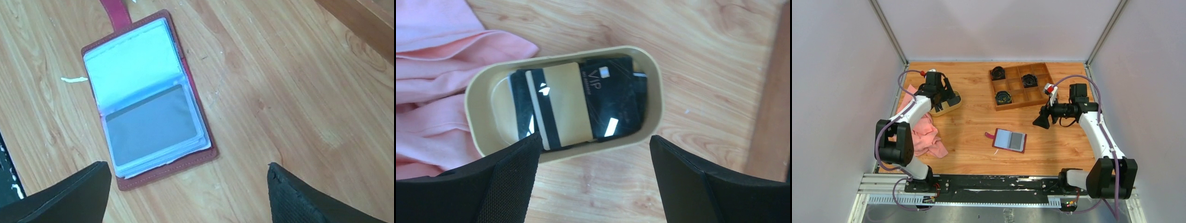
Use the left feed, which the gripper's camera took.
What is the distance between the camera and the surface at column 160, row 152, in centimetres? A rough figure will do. 30
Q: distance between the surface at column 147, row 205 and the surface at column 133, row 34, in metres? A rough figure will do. 0.17
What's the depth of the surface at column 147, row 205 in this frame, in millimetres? 311
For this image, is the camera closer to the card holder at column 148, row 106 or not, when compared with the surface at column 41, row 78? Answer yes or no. Yes.
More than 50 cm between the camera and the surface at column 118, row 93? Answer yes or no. No.
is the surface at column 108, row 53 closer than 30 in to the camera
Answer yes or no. Yes.
